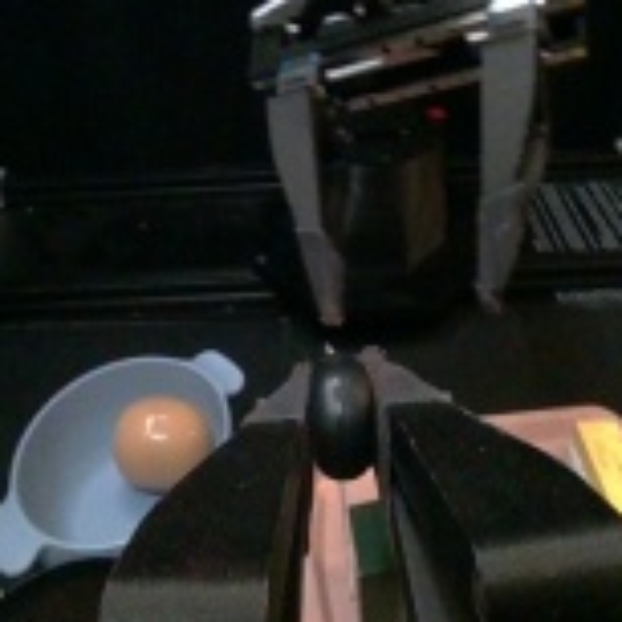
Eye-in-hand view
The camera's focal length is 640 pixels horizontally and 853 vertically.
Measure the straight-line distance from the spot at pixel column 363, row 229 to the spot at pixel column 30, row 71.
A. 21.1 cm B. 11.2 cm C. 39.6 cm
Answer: C.
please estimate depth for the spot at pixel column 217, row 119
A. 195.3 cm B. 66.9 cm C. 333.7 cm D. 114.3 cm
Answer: B.
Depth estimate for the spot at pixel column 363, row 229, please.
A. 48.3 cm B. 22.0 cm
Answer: A.
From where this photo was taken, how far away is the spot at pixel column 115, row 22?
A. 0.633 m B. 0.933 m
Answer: A.
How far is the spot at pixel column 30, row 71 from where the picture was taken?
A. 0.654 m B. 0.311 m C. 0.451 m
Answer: A.
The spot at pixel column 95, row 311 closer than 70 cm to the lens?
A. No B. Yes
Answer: B.
